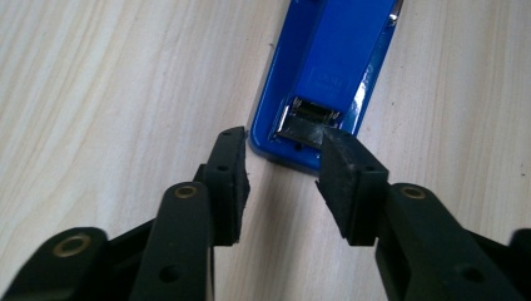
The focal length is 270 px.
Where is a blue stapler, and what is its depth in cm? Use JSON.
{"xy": [336, 34], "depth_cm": 10.7}
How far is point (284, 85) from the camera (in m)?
0.131
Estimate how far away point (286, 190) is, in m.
0.133
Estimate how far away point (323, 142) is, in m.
0.099
